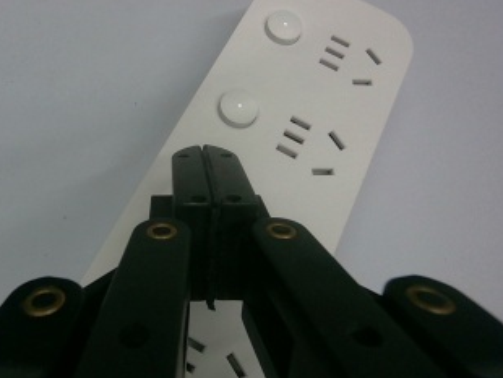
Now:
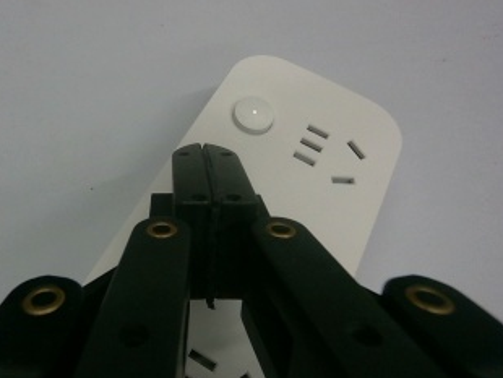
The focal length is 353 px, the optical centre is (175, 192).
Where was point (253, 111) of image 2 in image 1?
[284, 23]
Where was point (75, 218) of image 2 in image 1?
[125, 127]
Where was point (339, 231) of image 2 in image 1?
[359, 123]
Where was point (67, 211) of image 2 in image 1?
[117, 122]
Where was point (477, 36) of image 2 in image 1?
out of view
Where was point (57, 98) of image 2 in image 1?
[96, 22]
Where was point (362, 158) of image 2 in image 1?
[379, 63]
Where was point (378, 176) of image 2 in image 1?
[392, 78]
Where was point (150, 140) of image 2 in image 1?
[185, 59]
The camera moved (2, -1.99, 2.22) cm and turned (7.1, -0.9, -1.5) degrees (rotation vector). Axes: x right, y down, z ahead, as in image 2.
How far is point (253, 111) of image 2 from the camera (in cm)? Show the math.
Same point in image 1: (284, 23)
Lens distortion: small
Without the rotation = (284, 23) rotated by (-7.1, 0.9, 1.5) degrees = (288, 76)
Parallax in x = 288 - 253 = 35 px
Pixels from centre = 288 - 175 = 113 px
Depth = (focal length * move right - pixels from centre * move ahead) / parallax = (353 * 2 - 113 * 2.22) / 35 = (706 - 250.86) / 35 = 455.14 / 35 = 13.0 cm
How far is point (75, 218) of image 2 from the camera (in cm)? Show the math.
Same point in image 1: (125, 127)
Lens distortion: small
Without the rotation = (125, 127) rotated by (-7.1, 0.9, 1.5) degrees = (132, 170)
Parallax in x = 132 - 75 = 57 px
Pixels from centre = 132 - 175 = -43 px
Depth = (focal length * move right - pixels from centre * move ahead) / parallax = (353 * 2 - (-43) * 2.22) / 57 = (706 - (-95.46)) / 57 = 801.46 / 57 = 14.1 cm
